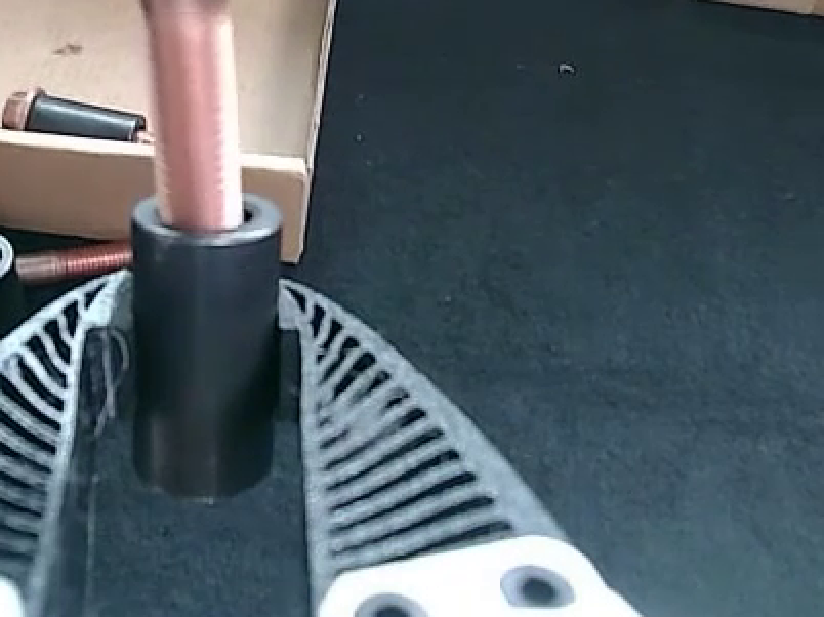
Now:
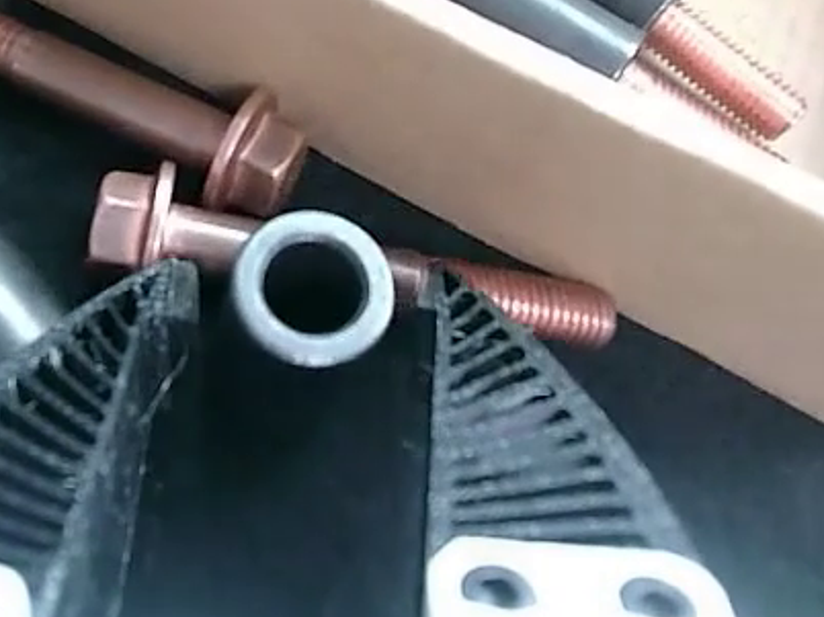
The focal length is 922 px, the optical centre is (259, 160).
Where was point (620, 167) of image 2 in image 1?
[109, 172]
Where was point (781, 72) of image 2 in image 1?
[241, 112]
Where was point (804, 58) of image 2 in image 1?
[253, 102]
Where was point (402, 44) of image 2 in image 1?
[0, 154]
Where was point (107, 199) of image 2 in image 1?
out of view
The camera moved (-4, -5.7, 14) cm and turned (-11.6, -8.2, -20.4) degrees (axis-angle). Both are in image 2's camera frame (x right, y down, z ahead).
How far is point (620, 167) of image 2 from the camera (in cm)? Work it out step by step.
In image 1: (109, 172)
Lens distortion: small
With the camera's turn undone = (109, 172) rotated by (11.6, 8.2, 20.4) degrees = (277, -43)
Parallax in x = 277 − 620 = -343 px
Pixels from centre = 277 − 259 = 18 px
Depth = (focal length × move right − pixels from centre × move ahead) / parallax = (922 × (-4) − 18 × 14) / (-343) = (-3688 − 252) / (-343) = -3940 / (-343) = 11.5 cm
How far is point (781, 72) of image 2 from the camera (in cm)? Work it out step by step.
In image 1: (241, 112)
Lens distortion: small
With the camera's turn undone = (241, 112) rotated by (11.6, 8.2, 20.4) degrees = (425, -57)
Parallax in x = 425 − 781 = -356 px
Pixels from centre = 425 − 259 = 166 px
Depth = (focal length × move right − pixels from centre × move ahead) / parallax = (922 × (-4) − 166 × 14) / (-356) = (-3688 − 2324) / (-356) = -6012 / (-356) = 16.9 cm
